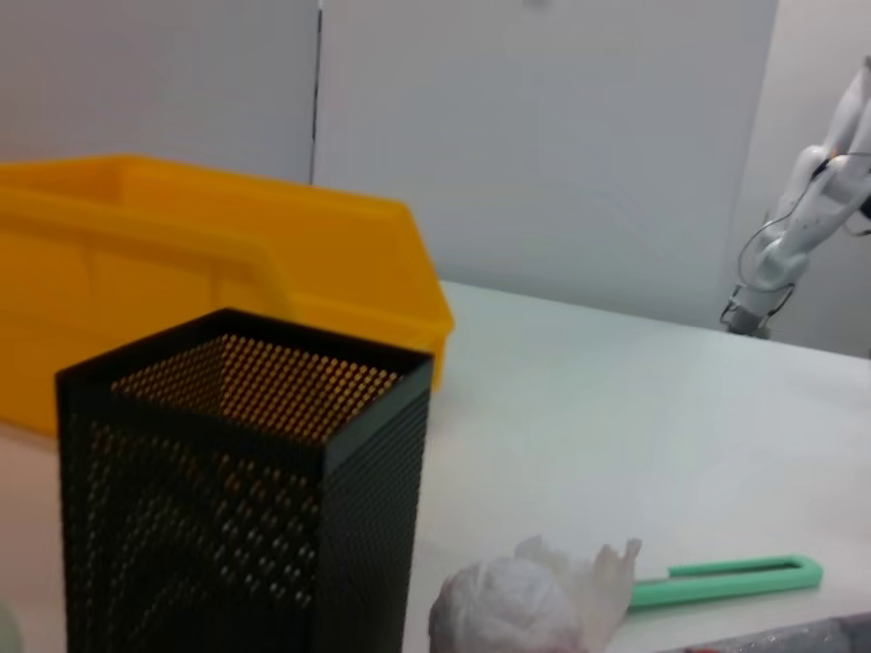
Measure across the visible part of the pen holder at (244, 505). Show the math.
Actual size ≈ 9.7 cm
Edges: (60, 481), (419, 481)
Apparent size = 419 − 60 = 359 px
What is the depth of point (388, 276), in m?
0.438
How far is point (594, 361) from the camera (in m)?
0.599
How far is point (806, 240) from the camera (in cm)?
172.2
